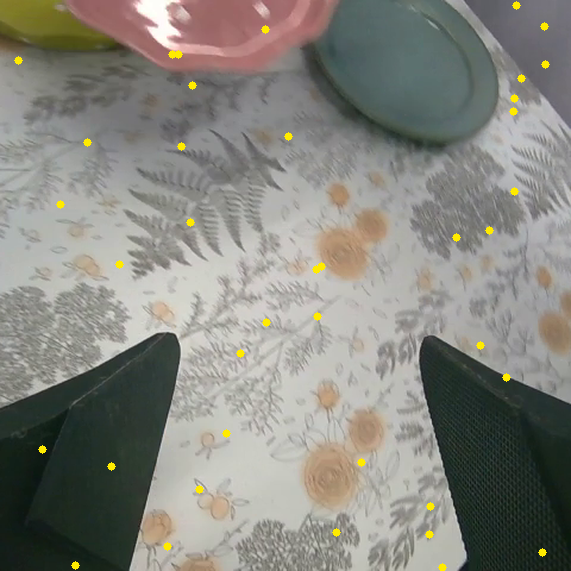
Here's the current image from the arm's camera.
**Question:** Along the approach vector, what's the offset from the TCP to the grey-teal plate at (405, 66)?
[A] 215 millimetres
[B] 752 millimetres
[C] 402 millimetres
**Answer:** [C] 402 millimetres

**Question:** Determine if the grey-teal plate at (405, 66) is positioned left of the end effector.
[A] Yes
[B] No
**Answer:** [B] No

